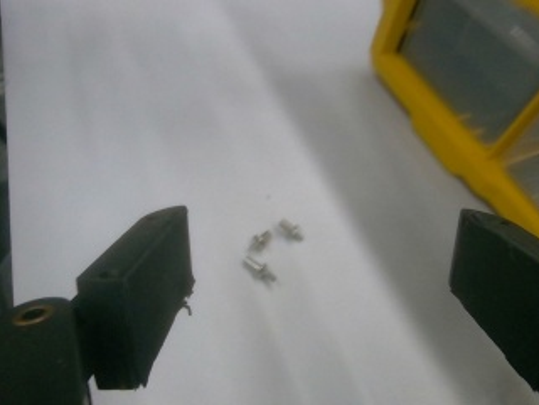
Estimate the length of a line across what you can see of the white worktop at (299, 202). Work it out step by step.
True size ~ 29.4 cm
Opposite edges: (10, 202), (482, 202)
Size in pixels = 482 - 10 = 472 px
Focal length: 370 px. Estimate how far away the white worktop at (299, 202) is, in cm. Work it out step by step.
Depth = focal length * true size / size in pixels = 370 * 29.4 / 472 = 23.0 cm
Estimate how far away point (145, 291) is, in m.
0.072
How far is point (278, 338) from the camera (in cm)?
18.3
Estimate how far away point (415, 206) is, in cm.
24.3
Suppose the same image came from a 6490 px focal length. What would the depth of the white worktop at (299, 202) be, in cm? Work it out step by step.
Depth = focal length * true size / size in pixels = 6490 * 29.4 / 472 = 404.2 cm
